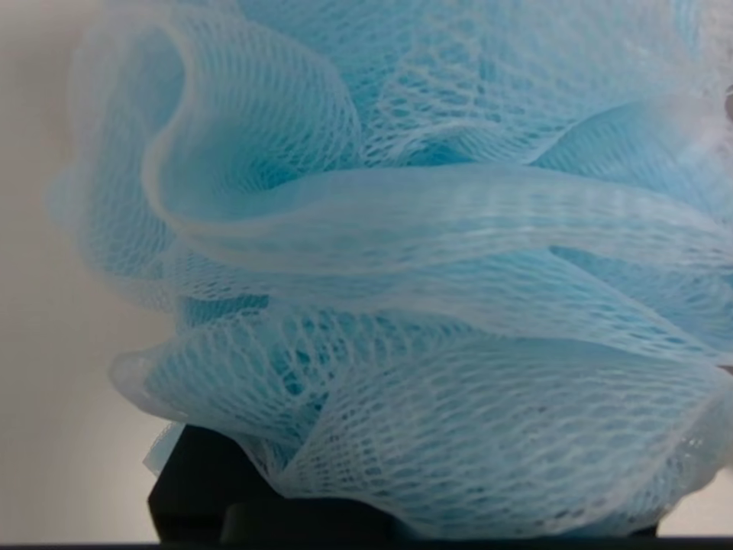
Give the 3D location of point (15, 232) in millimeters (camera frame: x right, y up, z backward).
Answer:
(-139, 17, -183)

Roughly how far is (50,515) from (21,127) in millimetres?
173

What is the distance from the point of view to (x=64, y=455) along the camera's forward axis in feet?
0.68

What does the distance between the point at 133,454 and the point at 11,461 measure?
61 millimetres

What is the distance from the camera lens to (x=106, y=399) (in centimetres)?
19.9

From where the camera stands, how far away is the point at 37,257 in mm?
185

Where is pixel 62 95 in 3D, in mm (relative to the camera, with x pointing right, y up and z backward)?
(-111, 66, -170)

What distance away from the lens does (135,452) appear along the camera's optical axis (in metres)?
0.20

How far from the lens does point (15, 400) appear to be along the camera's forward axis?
0.664ft

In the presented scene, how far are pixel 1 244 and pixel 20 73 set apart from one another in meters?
0.07

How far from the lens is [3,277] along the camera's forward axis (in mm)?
188

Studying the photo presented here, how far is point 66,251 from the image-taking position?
0.18 metres

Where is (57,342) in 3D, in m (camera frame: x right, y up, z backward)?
(-0.128, -0.028, -0.194)

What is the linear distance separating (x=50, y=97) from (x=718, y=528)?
0.30m

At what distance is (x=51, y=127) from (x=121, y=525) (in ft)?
0.57

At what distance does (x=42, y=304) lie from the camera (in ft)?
0.62

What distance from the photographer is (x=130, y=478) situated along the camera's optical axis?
20.9cm
